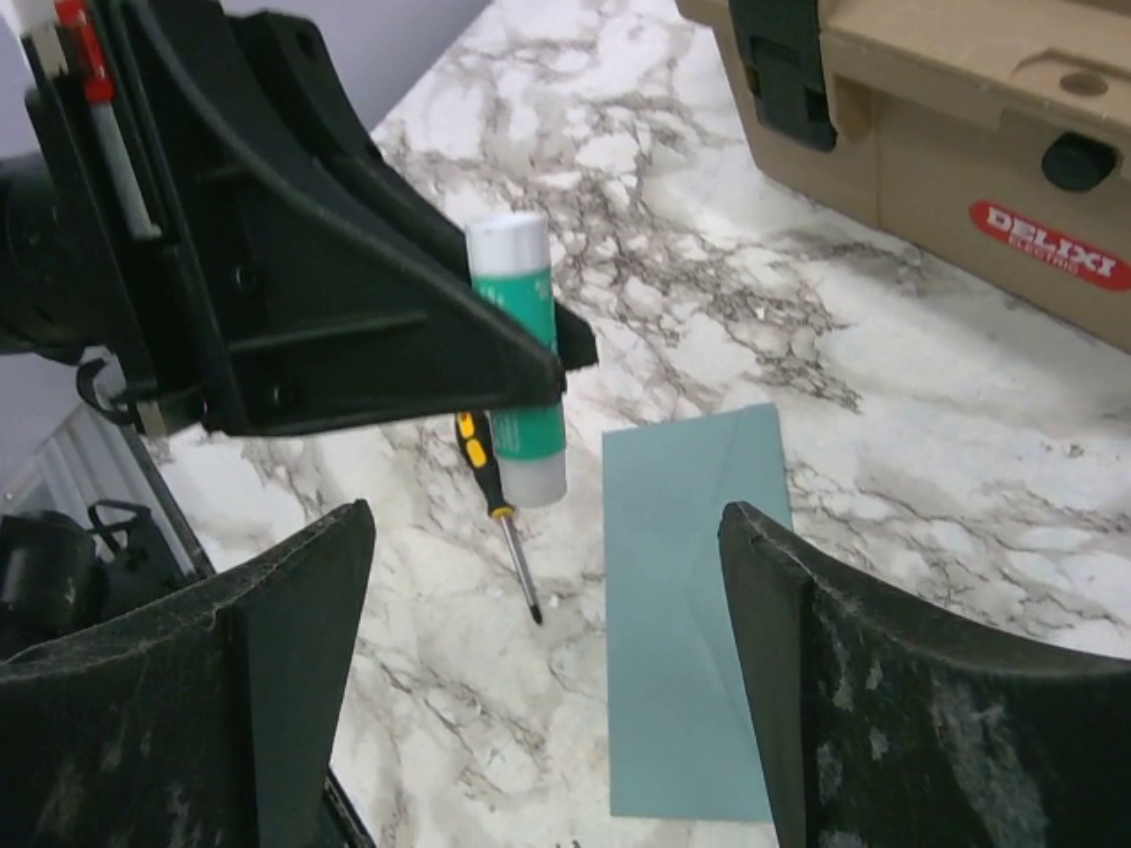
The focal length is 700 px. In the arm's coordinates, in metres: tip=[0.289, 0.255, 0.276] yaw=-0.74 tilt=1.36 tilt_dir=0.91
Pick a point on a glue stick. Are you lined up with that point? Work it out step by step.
Glue stick: pixel (508, 246)
Spot straight below the gripper: (744, 674)
Error right in the picture ≈ 0.000 m
Error up in the picture ≈ 0.057 m
Picture right, in the arm's axes = (cos(yaw), sin(yaw)) = (cos(-0.74), sin(-0.74)) = (0.738, -0.674)
Picture up, in the arm's axes = (-sin(yaw), cos(yaw)) = (0.674, 0.738)
Move = error right * picture right + error up * picture up = 0.000 * (0.738, -0.674) + 0.057 * (0.674, 0.738) = (0.038, 0.042) m
New position = tip + move = (0.289, 0.255) + (0.038, 0.042) = (0.327, 0.297) m
Distance to move = sqrt(0.038^2 + 0.042^2) = 0.057 m
Lined up (within 0.02 m)? 0.057 >= 0.02, so no
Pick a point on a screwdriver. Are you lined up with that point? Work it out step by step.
Screwdriver: pixel (472, 431)
Spot straight below the gripper: (744, 674)
Error right in the picture ≈ -0.156 m
Error up in the picture ≈ 0.160 m
Picture right, in the arm's axes = (cos(yaw), sin(yaw)) = (cos(-0.74), sin(-0.74)) = (0.738, -0.674)
Picture up, in the arm's axes = (-sin(yaw), cos(yaw)) = (0.674, 0.738)
Move = error right * picture right + error up * picture up = -0.156 * (0.738, -0.674) + 0.160 * (0.674, 0.738) = (-0.007, 0.223) m
New position = tip + move = (0.289, 0.255) + (-0.007, 0.223) = (0.282, 0.478) m
Distance to move = sqrt((-0.007)^2 + 0.223^2) = 0.223 m
Lined up (within 0.02 m)? 0.223 >= 0.02, so no
